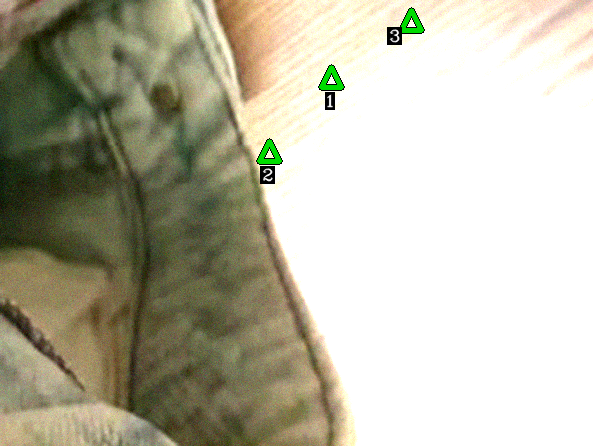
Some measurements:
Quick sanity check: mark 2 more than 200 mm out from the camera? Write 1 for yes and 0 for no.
1
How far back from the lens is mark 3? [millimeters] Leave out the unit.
226
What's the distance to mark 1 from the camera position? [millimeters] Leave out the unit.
236
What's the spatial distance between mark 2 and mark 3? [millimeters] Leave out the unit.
58
